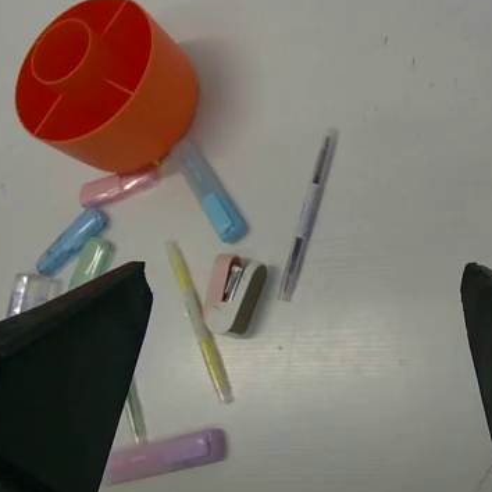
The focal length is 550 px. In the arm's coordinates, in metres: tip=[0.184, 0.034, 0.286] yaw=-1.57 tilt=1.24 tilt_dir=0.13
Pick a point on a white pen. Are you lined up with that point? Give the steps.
White pen: at (323, 161)
Going straight down, the gripper lands at: (450, 355)
Gap right in the picture ≈ -0.095 m
Gap up in the picture ≈ 0.162 m
Picture right, in the arm's axes = (cos(yaw), sin(yaw)) = (cos(-1.57), sin(-1.57)) = (0.001, -1.000)
Picture up, in the arm's axes = (-sin(yaw), cos(yaw)) = (1.000, 0.001)
Move = gap right · picture right + gap up · picture up = -0.095 · (0.001, -1.000) + 0.162 · (1.000, 0.001) = (0.162, 0.095) m
Target = tip + move = (0.184, 0.034) + (0.162, 0.095) = (0.346, 0.129) m
Distance to move = √(0.162² + 0.095²) = 0.188 m
Lined up (within 0.02 m)? 0.188 ≥ 0.02, so no
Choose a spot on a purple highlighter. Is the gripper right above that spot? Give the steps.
Purple highlighter: at (199, 448)
Going straight down, the gripper lands at: (450, 355)
Gap right in the picture ≈ -0.192 m
Gap up in the picture ≈ -0.067 m
Picture right, in the arm's axes = (cos(yaw), sin(yaw)) = (cos(-1.57), sin(-1.57)) = (0.001, -1.000)
Picture up, in the arm's axes = (-sin(yaw), cos(yaw)) = (1.000, 0.001)
Move = gap right · picture right + gap up · picture up = -0.192 · (0.001, -1.000) + (-0.067) · (1.000, 0.001) = (-0.067, 0.192) m
Target = tip + move = (0.184, 0.034) + (-0.067, 0.192) = (0.117, 0.226) m
Distance to move = √((-0.067)² + 0.192²) = 0.203 m
Lined up (within 0.02 m)? 0.203 ≥ 0.02, so no
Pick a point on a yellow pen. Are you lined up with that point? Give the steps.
Yellow pen: at (191, 298)
Going straight down, the gripper lands at: (450, 355)
Gap right in the picture ≈ -0.215 m
Gap up in the picture ≈ 0.052 m
Picture right, in the arm's axes = (cos(yaw), sin(yaw)) = (cos(-1.57), sin(-1.57)) = (0.001, -1.000)
Picture up, in the arm's axes = (-sin(yaw), cos(yaw)) = (1.000, 0.001)
Move = gap right · picture right + gap up · picture up = -0.215 · (0.001, -1.000) + 0.052 · (1.000, 0.001) = (0.052, 0.215) m
Target = tip + move = (0.184, 0.034) + (0.052, 0.215) = (0.236, 0.249) m
Distance to move = √(0.052² + 0.215²) = 0.221 m
Lined up (within 0.02 m)? 0.221 ≥ 0.02, so no
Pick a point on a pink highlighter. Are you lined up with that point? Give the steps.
Pink highlighter: at (110, 189)
Going straight down, the gripper lands at: (450, 355)
Gap right in the picture ≈ -0.309 m
Gap up in the picture ≈ 0.160 m
Picture right, in the arm's axes = (cos(yaw), sin(yaw)) = (cos(-1.57), sin(-1.57)) = (0.001, -1.000)
Picture up, in the arm's axes = (-sin(yaw), cos(yaw)) = (1.000, 0.001)
Move = gap right · picture right + gap up · picture up = -0.309 · (0.001, -1.000) + 0.160 · (1.000, 0.001) = (0.160, 0.309) m
Target = tip + move = (0.184, 0.034) + (0.160, 0.309) = (0.344, 0.343) m
Distance to move = √(0.160² + 0.309²) = 0.348 m
Lined up (within 0.02 m)? 0.348 ≥ 0.02, so no
